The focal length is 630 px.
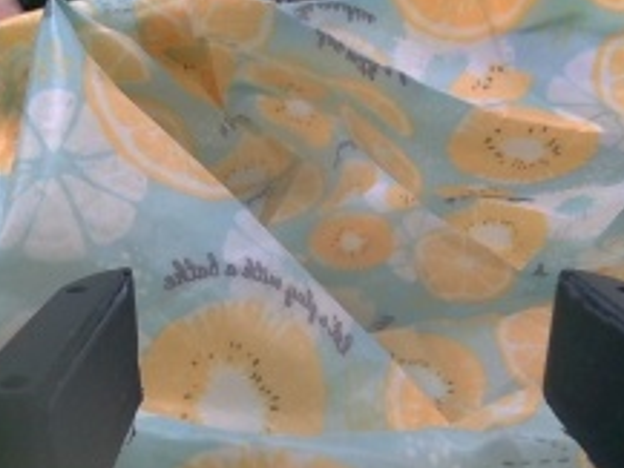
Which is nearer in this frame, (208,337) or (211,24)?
(208,337)

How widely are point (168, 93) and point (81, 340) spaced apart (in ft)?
0.524

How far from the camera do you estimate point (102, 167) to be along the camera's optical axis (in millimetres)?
149

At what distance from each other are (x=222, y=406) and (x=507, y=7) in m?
0.176

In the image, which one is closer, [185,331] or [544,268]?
[185,331]

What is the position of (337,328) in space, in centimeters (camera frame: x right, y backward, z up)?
(0.7, -16.4, -2.5)

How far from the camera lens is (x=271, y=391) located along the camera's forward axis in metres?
0.152

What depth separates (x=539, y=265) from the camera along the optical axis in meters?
0.264

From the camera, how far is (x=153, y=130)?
0.549 feet

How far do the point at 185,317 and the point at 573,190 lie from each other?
0.551 feet

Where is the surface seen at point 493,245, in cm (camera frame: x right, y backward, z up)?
(7.5, -26.5, -0.5)

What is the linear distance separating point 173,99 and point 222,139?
0.026m

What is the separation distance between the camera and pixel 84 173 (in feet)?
0.478

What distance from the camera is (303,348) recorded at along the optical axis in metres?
0.157

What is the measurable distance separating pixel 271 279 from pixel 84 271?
0.151ft

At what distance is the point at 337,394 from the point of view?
15.7cm

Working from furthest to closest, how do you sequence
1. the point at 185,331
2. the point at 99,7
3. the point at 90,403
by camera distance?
1. the point at 99,7
2. the point at 185,331
3. the point at 90,403

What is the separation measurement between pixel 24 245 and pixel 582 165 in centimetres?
18.9

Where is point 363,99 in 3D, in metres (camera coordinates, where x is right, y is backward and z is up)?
(0.018, -0.231, 0.049)

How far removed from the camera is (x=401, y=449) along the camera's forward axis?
0.114 meters

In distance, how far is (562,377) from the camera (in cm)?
9.7

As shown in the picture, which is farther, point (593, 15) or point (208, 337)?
point (593, 15)

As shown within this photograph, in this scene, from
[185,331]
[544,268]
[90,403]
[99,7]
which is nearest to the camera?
[90,403]
